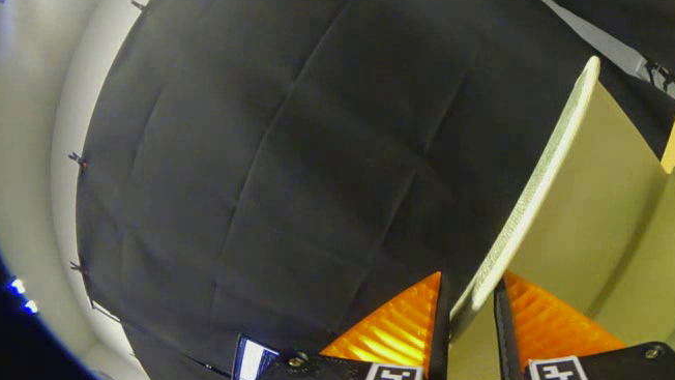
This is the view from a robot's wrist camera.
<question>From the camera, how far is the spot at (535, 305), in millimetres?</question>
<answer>98 mm.</answer>
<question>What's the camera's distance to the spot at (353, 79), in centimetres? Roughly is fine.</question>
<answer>85 cm.</answer>
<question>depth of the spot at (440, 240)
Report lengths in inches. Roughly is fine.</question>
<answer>33 in.</answer>
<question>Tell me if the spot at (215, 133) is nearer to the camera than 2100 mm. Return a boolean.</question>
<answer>True</answer>
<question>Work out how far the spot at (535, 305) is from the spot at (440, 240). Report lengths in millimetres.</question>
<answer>774 mm.</answer>
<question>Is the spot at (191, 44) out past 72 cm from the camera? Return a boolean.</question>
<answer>True</answer>
